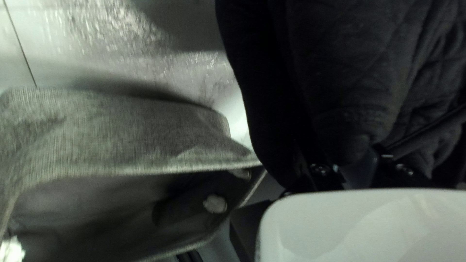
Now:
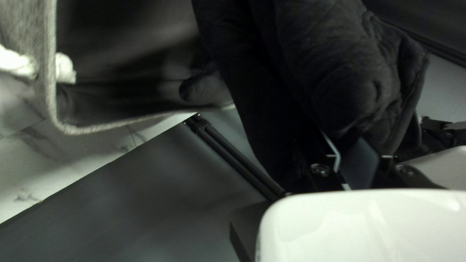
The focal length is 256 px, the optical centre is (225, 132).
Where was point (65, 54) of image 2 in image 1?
[32, 200]
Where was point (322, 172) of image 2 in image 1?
on the gripper
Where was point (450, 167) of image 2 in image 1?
out of view
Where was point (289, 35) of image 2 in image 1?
moved
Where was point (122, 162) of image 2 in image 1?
out of view
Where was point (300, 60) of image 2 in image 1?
moved
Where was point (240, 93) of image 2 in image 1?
moved
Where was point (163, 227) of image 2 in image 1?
out of view
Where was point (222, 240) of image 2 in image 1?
out of view
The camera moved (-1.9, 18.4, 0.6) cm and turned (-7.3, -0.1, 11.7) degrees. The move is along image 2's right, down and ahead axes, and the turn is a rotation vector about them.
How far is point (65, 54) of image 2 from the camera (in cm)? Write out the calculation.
Match in image 1: (32, 200)
Lens distortion: small
With the camera's turn undone = (32, 200) rotated by (7.3, 0.1, -11.7) degrees = (53, 202)
Parallax in y = 202 - 54 = 148 px
Pixels from centre = 202 - 132 = 70 px
Depth = (focal length * move down - pixels from centre * move ahead) / parallax = (256 * 18.4 - 70 * 0.6) / 148 = (4710.4 - 42) / 148 = 4668.4 / 148 = 31.5 cm
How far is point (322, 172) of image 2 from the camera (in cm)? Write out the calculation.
Match in image 1: it moves with the camera, so can't triangulate
Depth: about 11.2 cm
